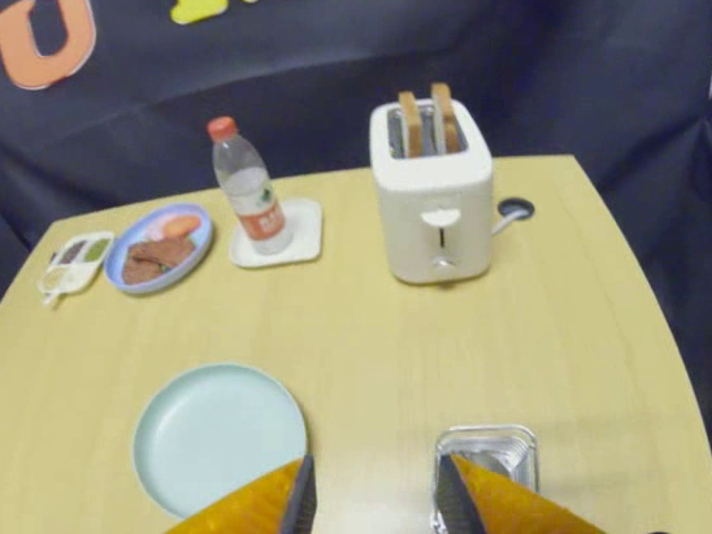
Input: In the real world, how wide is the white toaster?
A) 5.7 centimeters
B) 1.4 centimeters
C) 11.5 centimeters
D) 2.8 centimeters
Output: C)
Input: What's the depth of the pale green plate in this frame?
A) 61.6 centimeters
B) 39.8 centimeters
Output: B)
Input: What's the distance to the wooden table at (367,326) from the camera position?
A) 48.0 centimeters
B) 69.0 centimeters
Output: A)
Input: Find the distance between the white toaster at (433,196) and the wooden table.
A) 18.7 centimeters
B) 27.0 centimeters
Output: A)
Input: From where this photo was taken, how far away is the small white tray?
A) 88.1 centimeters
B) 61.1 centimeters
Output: B)
